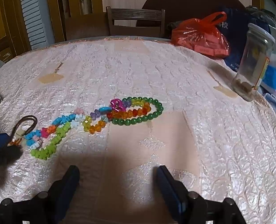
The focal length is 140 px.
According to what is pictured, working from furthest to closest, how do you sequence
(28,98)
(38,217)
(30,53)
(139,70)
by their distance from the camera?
(30,53) > (139,70) > (28,98) > (38,217)

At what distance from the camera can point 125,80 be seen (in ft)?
0.774

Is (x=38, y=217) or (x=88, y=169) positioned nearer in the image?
(x=38, y=217)

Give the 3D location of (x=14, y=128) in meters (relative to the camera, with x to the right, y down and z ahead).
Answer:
(-0.181, 0.017, 0.139)

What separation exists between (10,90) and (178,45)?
0.538m

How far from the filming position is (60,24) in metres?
0.805

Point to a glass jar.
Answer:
(256,62)

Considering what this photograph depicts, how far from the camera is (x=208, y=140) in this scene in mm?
150

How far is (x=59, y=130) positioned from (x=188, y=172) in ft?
0.491

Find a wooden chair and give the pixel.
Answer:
[135, 22]

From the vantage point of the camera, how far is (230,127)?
173 mm

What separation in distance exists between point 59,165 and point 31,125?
0.088m

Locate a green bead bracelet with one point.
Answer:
(145, 119)

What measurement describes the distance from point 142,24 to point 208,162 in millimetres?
1061

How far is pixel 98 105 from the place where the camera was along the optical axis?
7.23 inches

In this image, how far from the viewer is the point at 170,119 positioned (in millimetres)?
170

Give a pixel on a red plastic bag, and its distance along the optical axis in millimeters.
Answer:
(200,35), 394 millimeters

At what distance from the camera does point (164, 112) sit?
17.9 centimetres

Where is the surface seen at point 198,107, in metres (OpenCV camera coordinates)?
(0.093, -0.010, 0.196)

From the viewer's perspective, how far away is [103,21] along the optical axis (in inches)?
31.61

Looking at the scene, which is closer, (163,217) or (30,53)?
(163,217)
